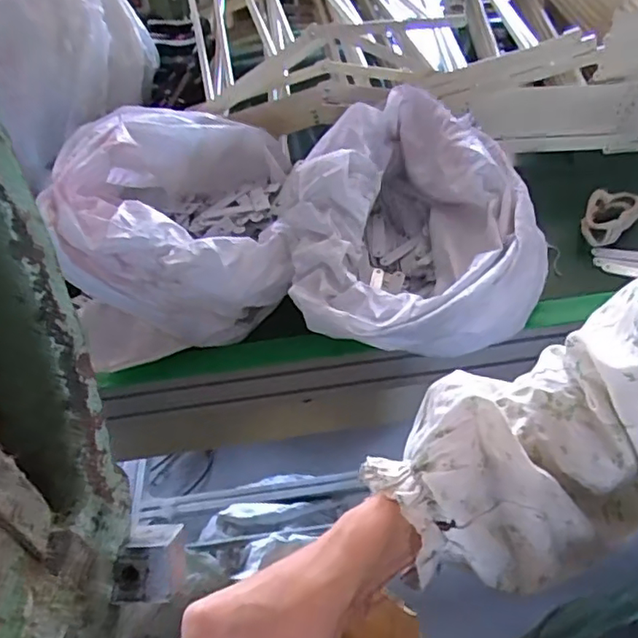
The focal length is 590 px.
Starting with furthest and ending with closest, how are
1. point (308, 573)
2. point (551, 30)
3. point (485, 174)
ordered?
point (551, 30) → point (485, 174) → point (308, 573)

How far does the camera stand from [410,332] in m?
0.599

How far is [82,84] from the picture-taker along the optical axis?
970mm

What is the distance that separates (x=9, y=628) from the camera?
0.130 metres

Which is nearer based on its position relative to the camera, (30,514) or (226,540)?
(30,514)

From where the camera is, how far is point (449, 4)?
1410mm

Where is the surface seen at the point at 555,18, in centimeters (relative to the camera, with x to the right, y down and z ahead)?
(52.3, -66.5, 128.3)

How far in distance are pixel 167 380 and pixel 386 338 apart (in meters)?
0.298

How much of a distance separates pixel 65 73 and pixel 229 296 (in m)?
0.566

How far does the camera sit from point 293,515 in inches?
51.91

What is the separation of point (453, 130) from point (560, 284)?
247 millimetres

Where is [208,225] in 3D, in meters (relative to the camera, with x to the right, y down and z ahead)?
(-0.150, -0.127, 0.798)

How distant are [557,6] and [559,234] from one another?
66.9 cm

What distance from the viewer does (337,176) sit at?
66.3 centimetres

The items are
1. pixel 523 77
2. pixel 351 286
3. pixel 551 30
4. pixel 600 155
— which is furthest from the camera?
pixel 551 30

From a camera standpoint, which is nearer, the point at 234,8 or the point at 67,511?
the point at 67,511

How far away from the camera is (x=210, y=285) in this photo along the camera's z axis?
25.17 inches

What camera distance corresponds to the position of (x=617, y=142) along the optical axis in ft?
3.089

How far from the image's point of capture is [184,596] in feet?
4.380

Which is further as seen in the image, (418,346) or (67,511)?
(418,346)

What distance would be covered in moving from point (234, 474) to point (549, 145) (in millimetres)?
1085

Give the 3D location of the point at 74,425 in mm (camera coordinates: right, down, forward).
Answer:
(-75, 33, 180)

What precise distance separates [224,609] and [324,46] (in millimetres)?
781
